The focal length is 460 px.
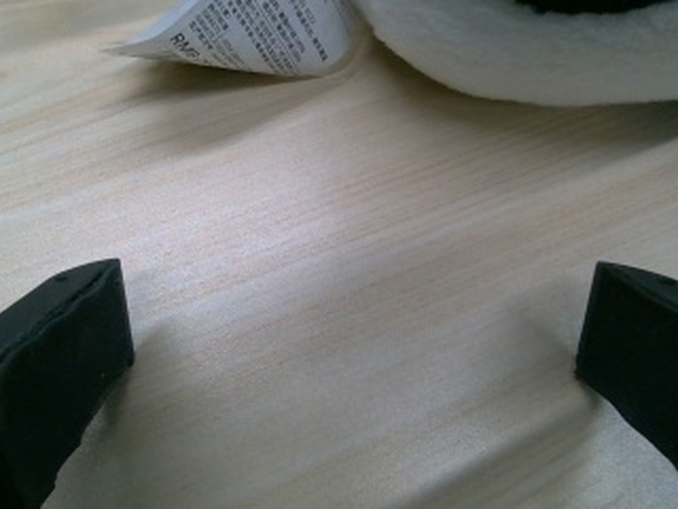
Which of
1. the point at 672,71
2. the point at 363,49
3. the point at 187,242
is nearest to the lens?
the point at 672,71

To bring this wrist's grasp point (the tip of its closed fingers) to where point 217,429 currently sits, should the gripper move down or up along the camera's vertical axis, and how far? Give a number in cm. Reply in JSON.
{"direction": "down", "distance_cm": 2.7}

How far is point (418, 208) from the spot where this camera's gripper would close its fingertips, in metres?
0.025

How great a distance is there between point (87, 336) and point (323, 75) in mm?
94

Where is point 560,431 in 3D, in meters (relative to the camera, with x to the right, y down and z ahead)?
(0.044, 0.035, 0.093)

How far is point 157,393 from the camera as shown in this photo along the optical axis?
0.092 m

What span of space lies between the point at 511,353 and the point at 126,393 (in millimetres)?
81

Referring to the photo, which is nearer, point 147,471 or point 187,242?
point 147,471

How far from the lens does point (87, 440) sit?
0.281 feet

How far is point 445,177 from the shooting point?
0.389ft

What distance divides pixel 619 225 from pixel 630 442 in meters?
0.050

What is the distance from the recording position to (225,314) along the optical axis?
0.328 ft

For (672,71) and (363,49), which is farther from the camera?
(363,49)

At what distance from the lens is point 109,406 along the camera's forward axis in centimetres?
9.0

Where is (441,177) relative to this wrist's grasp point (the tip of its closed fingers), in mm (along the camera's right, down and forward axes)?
(23, -27, 5)

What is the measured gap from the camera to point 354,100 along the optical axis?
0.128 metres

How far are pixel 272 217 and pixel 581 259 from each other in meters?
0.073

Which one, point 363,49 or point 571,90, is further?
point 363,49

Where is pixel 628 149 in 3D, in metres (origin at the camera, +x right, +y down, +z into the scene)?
(0.076, -0.028, 0.125)

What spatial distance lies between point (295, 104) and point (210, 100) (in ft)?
0.078

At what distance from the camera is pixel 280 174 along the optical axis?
117 millimetres

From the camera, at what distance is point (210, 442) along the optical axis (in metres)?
0.089

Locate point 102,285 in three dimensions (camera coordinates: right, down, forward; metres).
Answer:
(-0.038, 0.005, 0.073)

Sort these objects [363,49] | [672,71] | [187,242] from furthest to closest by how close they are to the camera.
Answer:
[363,49], [187,242], [672,71]

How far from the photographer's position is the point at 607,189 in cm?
11.9

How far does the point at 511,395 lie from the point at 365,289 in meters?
0.037

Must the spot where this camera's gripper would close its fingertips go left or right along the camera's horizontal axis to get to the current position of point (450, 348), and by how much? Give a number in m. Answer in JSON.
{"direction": "right", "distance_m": 0.020}
